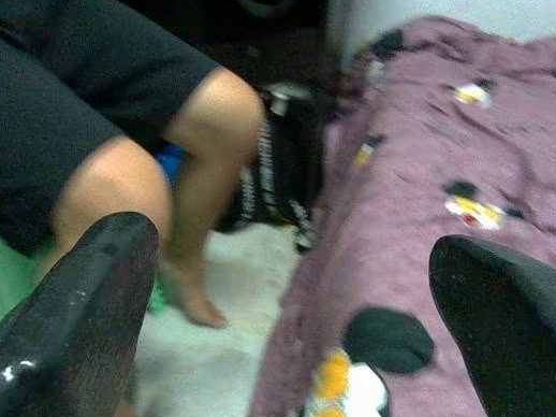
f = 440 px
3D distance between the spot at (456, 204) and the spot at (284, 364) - 45.8 cm.
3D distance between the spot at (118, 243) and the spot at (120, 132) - 43.4 cm.
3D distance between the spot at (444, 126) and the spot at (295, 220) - 50.7 cm.
